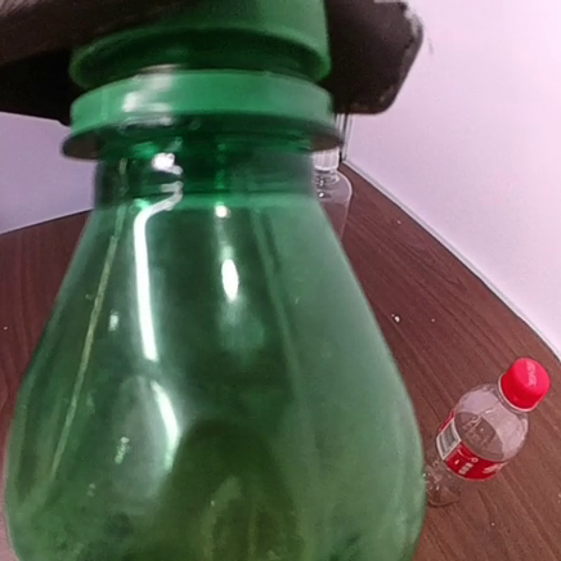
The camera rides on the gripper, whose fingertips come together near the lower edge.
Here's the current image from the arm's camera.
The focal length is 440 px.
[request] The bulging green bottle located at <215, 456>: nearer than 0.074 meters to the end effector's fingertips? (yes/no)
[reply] yes
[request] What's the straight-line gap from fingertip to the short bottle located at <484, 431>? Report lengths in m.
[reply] roughly 0.239 meters
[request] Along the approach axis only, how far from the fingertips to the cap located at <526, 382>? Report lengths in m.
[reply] roughly 0.121 meters
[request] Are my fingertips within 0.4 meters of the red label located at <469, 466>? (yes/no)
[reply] yes
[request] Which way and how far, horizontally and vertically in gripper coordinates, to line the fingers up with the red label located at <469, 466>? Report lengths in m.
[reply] 0.176 meters right and 0.123 meters down
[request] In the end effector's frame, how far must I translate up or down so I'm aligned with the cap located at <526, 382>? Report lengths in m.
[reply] 0.044 meters down
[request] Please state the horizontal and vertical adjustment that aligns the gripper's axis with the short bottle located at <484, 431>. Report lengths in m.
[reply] 0.176 meters right and 0.090 meters down
